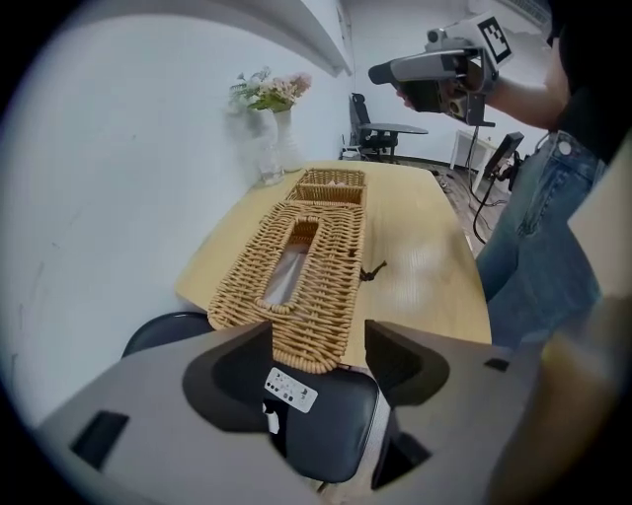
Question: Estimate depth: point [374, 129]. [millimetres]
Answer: 1224 mm

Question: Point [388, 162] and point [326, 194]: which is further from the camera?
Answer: point [388, 162]

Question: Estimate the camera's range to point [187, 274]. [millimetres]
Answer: 266 mm

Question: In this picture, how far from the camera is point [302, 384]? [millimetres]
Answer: 361 mm

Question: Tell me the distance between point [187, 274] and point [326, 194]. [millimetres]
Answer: 341 mm

